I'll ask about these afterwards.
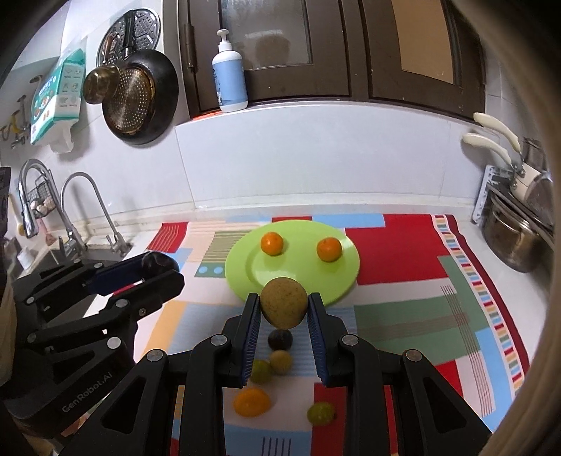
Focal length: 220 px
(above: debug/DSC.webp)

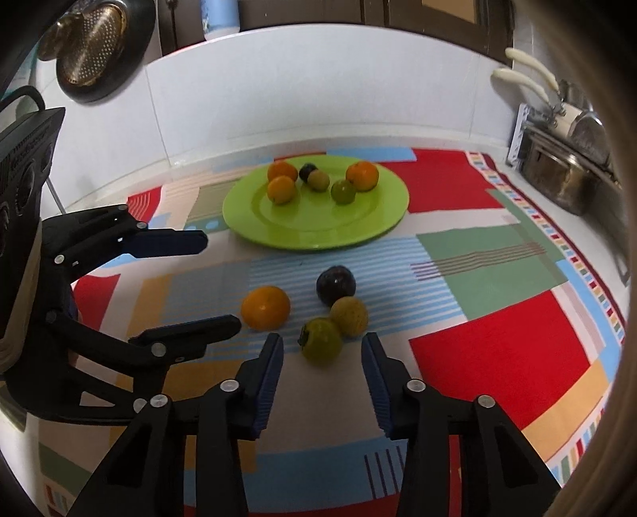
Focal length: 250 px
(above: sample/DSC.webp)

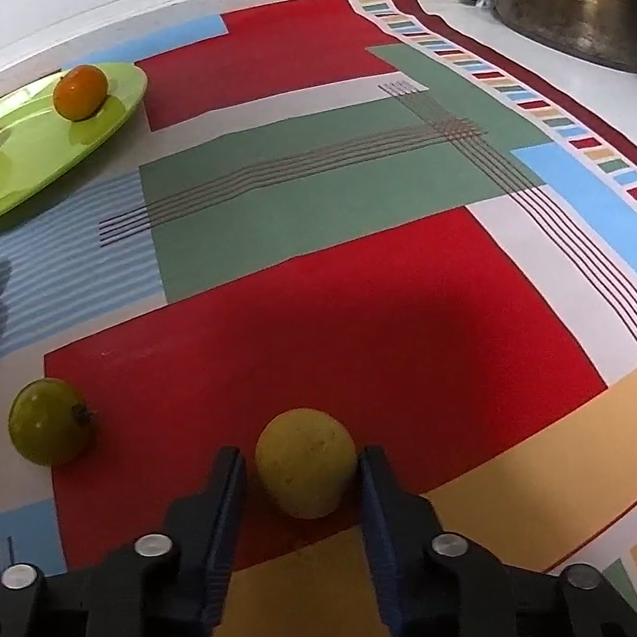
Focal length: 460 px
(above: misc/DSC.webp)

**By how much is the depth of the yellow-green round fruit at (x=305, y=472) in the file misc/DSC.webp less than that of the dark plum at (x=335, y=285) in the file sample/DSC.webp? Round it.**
7 cm

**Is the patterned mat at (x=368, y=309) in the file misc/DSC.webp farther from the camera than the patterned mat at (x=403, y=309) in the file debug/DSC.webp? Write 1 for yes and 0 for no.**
0

